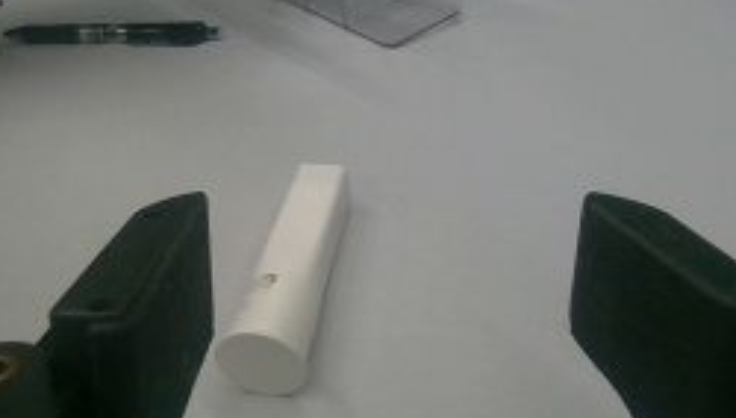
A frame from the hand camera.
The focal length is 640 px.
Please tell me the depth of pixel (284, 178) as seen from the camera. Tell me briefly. It's roughly 270 mm from the lens.
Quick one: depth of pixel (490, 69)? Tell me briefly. Estimated at 337 mm.
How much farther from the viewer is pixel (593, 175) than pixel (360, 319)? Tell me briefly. Looks like 53 mm.
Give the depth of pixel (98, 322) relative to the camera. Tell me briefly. Maybe 65 mm.
